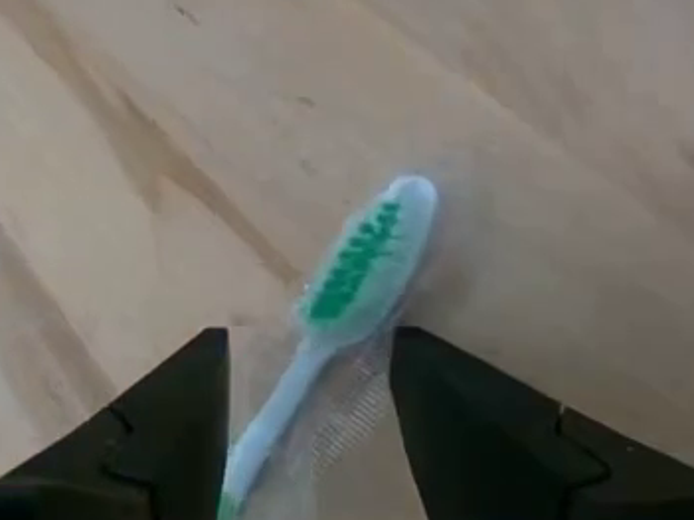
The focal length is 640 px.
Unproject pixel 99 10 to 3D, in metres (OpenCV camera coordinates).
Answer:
(-0.056, -0.056, 0.136)

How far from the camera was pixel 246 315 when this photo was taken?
0.12 meters

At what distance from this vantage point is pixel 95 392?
13.0 centimetres

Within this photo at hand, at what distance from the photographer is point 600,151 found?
0.10 metres

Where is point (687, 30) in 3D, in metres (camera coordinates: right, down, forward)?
(0.049, -0.034, 0.100)

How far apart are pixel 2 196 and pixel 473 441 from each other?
0.12m

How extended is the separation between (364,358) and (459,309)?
0.059ft

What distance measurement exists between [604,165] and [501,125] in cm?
1.6

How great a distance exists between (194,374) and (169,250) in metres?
0.05

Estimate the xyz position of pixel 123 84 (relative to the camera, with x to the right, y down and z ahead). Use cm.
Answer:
(-4.9, -3.8, 13.2)

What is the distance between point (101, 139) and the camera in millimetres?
133

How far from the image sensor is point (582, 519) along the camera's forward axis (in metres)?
0.06

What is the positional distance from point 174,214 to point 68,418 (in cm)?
5.1

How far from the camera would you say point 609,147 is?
102 millimetres

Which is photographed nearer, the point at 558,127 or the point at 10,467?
the point at 558,127

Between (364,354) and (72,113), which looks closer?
(364,354)

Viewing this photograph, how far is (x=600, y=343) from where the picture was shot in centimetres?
10.1

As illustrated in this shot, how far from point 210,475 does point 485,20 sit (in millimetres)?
83

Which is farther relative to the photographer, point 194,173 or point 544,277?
point 194,173

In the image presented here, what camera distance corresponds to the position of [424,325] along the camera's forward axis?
0.11 meters

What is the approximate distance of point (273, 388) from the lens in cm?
11.7
